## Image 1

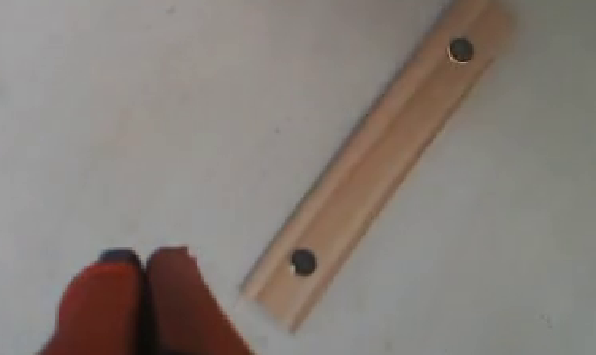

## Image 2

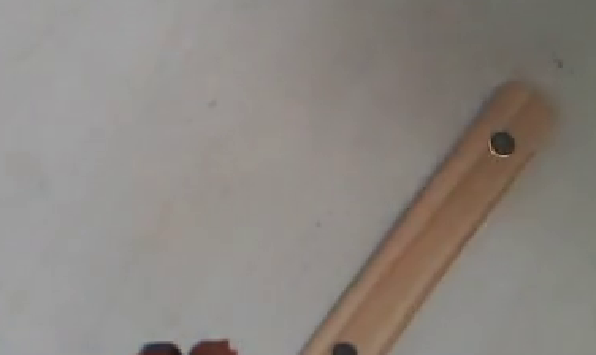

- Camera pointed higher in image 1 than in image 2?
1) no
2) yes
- 1
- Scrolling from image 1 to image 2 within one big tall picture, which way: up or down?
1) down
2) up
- 2
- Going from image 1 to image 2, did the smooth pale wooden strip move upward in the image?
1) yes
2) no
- 2
